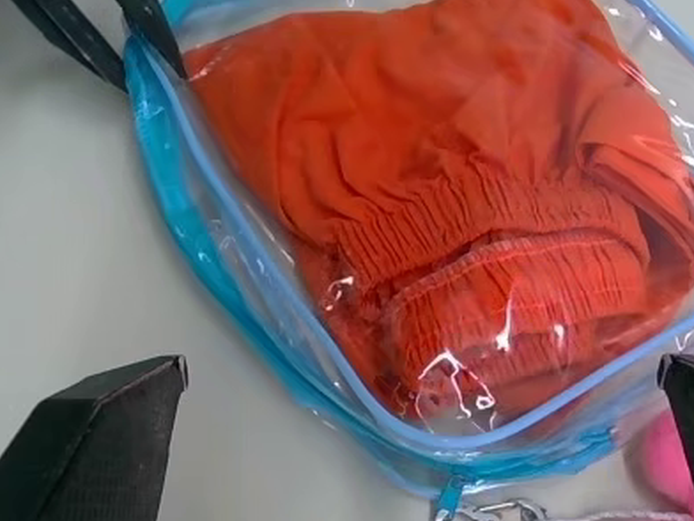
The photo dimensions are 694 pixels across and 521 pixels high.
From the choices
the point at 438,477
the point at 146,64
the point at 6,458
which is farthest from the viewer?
the point at 146,64

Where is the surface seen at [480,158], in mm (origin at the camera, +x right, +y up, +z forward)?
(48, 36, 250)

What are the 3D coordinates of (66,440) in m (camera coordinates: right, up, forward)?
(-0.028, -0.018, 0.068)

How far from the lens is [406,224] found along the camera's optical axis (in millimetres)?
238

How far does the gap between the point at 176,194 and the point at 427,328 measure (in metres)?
0.111

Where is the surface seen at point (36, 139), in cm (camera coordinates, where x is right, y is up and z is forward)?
(-13.0, 5.1, 30.1)

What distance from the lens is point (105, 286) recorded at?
259mm

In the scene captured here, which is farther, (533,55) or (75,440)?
(533,55)

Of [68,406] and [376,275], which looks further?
[376,275]

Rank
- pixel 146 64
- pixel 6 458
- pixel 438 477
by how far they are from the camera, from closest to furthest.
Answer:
pixel 6 458 → pixel 438 477 → pixel 146 64

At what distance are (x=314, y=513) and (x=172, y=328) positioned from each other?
83 millimetres

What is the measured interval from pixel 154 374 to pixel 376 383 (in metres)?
0.135

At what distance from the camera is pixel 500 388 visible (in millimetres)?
215

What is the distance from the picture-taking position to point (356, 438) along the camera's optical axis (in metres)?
0.221

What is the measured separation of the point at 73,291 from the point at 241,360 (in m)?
0.071

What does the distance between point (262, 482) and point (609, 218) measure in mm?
147

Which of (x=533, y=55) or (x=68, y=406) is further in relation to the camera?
(x=533, y=55)

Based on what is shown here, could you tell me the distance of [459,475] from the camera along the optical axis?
0.212 meters

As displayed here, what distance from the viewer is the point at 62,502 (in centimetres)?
6.3

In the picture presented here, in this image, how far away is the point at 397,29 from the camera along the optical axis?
29.8 cm

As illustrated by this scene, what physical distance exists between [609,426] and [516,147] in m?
0.104

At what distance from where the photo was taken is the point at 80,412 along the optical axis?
0.073 meters

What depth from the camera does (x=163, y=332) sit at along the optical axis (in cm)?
24.7
